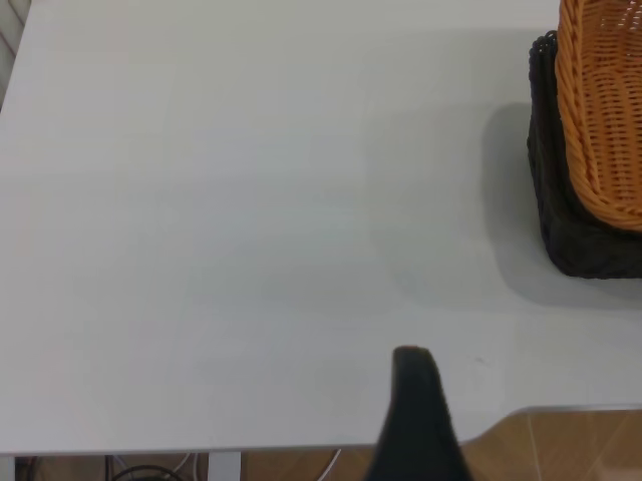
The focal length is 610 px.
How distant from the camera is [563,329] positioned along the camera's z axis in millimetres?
502

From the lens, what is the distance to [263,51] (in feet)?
2.063

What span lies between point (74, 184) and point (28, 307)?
11.8cm

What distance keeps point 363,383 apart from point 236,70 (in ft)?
1.107

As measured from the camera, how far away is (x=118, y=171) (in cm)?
56.3

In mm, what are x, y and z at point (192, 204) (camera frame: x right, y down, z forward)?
(-121, -38, 549)

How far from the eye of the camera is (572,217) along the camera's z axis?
1.412 feet

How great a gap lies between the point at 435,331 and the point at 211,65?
1.134 ft

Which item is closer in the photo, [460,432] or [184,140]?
[460,432]

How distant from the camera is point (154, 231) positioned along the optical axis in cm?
53.6

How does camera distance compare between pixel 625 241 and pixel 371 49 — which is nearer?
pixel 625 241

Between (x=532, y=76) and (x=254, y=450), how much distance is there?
0.359 metres

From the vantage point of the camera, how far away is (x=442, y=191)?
558 mm

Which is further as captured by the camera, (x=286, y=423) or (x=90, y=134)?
(x=90, y=134)

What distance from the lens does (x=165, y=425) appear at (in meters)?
0.465

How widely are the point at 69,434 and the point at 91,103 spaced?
1.022 ft

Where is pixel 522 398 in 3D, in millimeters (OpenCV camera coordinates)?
(150, 116, 477)

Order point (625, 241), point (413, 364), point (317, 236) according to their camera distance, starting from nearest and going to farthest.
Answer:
1. point (413, 364)
2. point (625, 241)
3. point (317, 236)

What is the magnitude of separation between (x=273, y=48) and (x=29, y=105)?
24.2 cm

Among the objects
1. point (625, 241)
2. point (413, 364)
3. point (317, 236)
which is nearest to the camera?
point (413, 364)

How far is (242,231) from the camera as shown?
537 millimetres

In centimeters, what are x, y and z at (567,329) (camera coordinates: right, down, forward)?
(19.4, 6.6, 50.2)

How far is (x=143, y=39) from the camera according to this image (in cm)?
63.4
